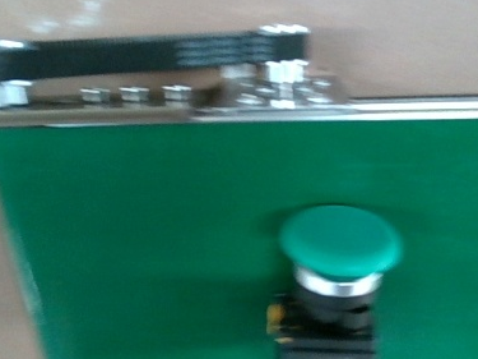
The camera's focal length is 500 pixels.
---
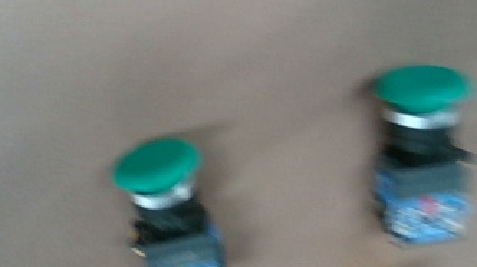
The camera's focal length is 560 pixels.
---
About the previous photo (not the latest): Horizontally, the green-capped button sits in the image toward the right.
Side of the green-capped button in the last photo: left.
